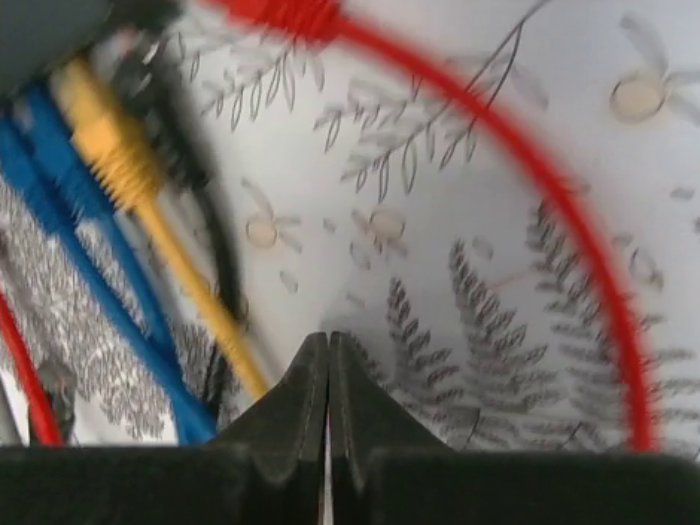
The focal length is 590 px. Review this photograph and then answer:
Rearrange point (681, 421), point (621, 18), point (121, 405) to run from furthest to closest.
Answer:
1. point (121, 405)
2. point (681, 421)
3. point (621, 18)

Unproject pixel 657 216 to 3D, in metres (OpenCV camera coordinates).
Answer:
(0.059, -0.009, 0.113)

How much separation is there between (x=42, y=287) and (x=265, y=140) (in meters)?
0.102

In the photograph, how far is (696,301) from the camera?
0.380 ft

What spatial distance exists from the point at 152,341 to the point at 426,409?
8.0 centimetres

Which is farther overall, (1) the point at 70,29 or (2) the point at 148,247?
(2) the point at 148,247

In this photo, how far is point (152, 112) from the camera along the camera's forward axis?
0.144 meters

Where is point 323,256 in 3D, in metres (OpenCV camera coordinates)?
(-0.006, -0.001, 0.144)

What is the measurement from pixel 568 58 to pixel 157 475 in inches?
4.10

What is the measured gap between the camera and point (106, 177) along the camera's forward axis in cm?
14.8

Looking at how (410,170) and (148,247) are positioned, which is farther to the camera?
(148,247)

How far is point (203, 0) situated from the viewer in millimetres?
131

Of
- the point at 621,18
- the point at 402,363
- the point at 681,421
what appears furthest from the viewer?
the point at 402,363

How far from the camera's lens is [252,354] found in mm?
164

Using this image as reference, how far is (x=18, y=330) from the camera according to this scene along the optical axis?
0.630 feet

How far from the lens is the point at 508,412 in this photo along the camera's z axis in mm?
141

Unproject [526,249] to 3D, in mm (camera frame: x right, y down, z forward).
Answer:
(37, -3, 125)

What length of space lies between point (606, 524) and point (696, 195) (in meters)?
0.096

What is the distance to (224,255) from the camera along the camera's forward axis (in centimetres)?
15.3

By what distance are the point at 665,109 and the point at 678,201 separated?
1.7 centimetres

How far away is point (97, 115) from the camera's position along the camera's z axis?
5.59 inches
